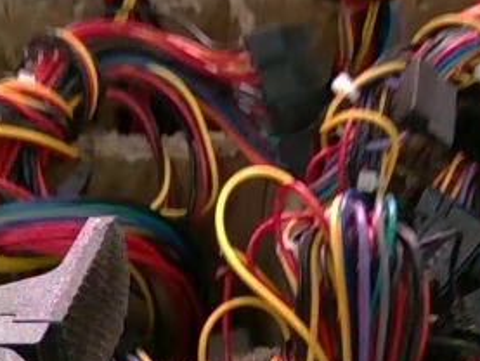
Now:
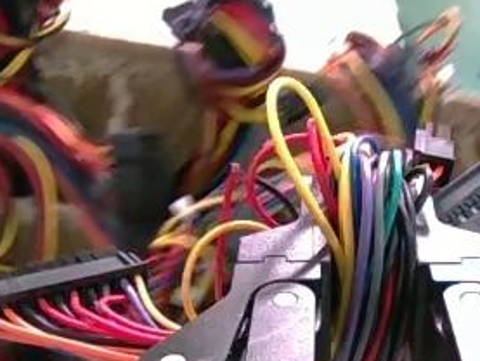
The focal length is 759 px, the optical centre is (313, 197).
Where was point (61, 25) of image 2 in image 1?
out of view
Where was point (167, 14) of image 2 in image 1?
out of view
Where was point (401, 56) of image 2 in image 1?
out of view
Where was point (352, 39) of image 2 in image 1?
out of view
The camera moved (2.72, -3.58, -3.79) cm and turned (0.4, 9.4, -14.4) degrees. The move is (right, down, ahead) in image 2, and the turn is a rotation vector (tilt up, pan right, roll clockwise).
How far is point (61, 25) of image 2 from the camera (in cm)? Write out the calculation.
Same point in image 1: out of view, so can't triangulate
Depth ≈ 29.5 cm
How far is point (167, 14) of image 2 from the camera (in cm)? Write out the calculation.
Same point in image 1: out of view, so can't triangulate
Depth ≈ 35.6 cm
